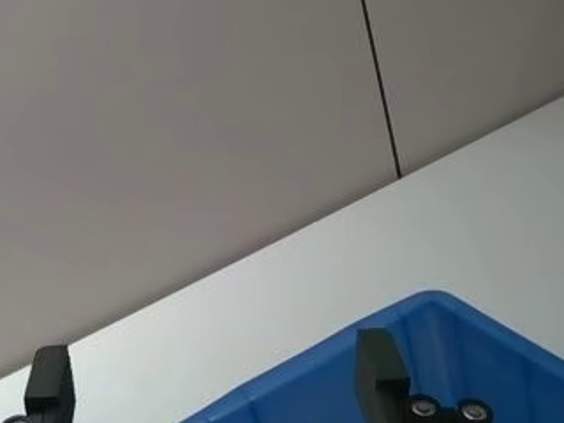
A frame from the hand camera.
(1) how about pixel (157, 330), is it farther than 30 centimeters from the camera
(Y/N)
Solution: Y
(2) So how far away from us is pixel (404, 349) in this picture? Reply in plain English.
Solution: It's roughly 41.1 centimeters from the lens.
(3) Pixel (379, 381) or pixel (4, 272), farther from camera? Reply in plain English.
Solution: Pixel (4, 272) sits farther back.
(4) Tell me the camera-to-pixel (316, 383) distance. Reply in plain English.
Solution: Estimated at 38.7 centimeters.
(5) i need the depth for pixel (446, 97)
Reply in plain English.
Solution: 71.9 centimeters.
